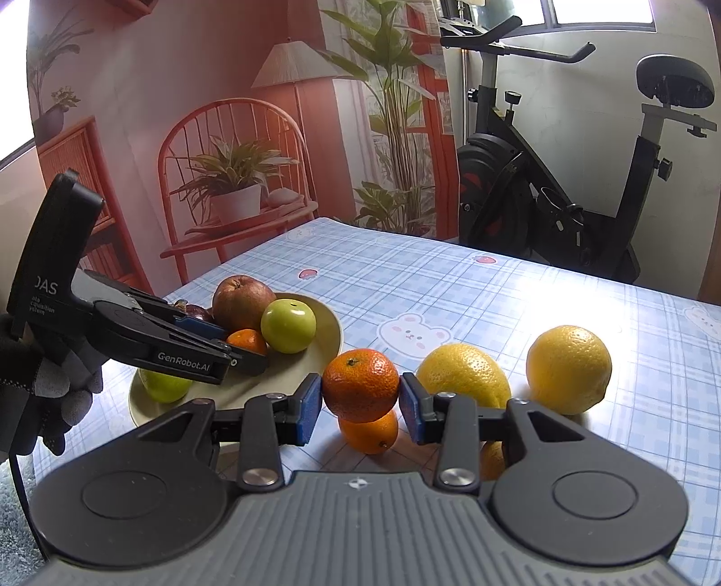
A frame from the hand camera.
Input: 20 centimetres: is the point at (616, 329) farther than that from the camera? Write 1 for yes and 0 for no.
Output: 1
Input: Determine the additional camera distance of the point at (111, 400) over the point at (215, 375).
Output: about 9.1 centimetres
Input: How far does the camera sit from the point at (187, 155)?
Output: about 75.1 centimetres
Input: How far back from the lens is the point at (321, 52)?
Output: about 75.3 centimetres
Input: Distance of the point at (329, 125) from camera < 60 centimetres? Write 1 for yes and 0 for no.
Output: 0
